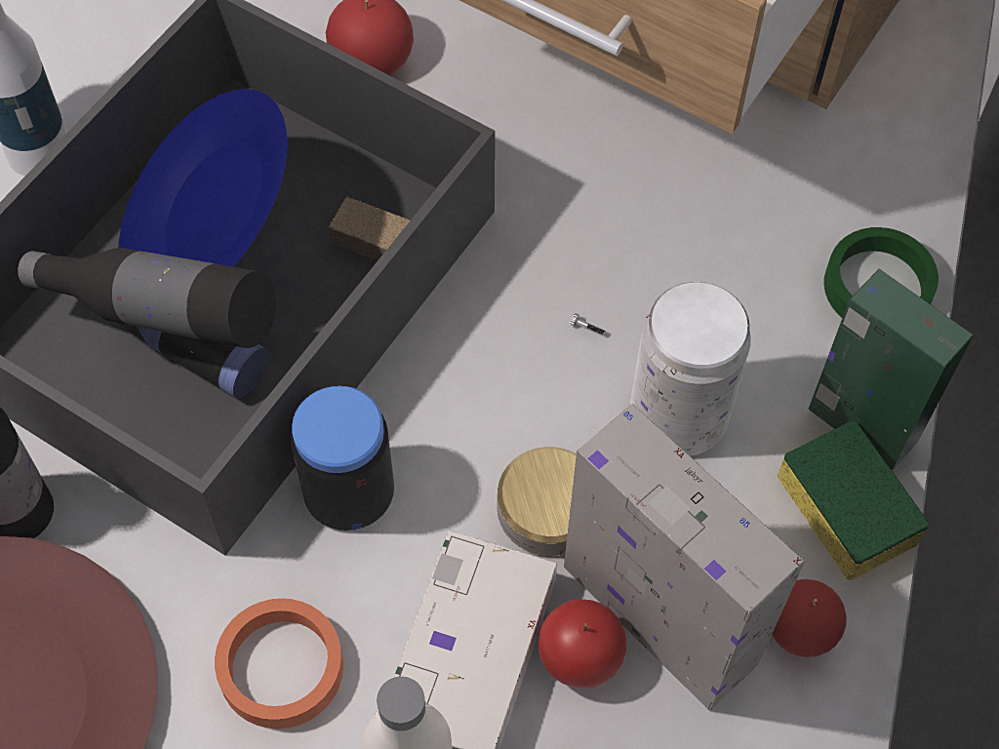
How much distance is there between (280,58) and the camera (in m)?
1.454

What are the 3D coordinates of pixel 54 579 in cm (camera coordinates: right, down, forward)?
(-35.2, 16.2, 127.7)

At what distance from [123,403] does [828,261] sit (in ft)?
2.047

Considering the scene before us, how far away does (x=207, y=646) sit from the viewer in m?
1.265

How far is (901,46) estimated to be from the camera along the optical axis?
1.564 meters

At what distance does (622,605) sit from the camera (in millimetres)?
1243

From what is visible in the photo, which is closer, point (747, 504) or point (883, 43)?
point (747, 504)

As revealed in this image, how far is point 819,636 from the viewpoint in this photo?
1.223 m

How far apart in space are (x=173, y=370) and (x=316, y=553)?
0.213m

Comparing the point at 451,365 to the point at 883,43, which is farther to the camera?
the point at 883,43

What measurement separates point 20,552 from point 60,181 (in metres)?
0.317

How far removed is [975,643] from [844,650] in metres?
0.165

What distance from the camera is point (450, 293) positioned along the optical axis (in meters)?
1.424

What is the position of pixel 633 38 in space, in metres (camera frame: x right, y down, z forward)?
(0.105, -0.264, 1.269)

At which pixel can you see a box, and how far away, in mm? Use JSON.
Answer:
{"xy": [889, 366], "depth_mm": 1237}

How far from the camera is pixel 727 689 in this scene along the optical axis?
1226 millimetres

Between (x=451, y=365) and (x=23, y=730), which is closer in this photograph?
(x=23, y=730)

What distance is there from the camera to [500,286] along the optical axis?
56.21 inches
